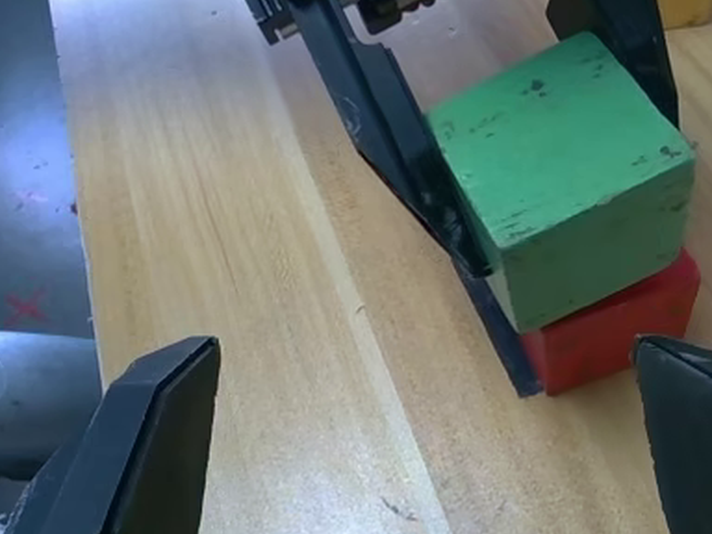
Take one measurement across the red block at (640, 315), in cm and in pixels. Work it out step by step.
Real size ~ 4.7 cm
Edge pixels: (536, 373), (700, 283)
Size in pixels = sqrt((700 - 536)**2 + (373 - 283)**2) = 187 px
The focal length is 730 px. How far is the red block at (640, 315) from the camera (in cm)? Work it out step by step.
Depth = focal length * real size / size in pixels = 730 * 4.7 / 187 = 18.3 cm
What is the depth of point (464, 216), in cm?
16.0
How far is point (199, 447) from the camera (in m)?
0.119
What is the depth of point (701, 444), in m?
0.103
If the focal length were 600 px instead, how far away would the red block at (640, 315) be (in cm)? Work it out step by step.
Depth = focal length * real size / size in pixels = 600 * 4.7 / 187 = 15.1 cm
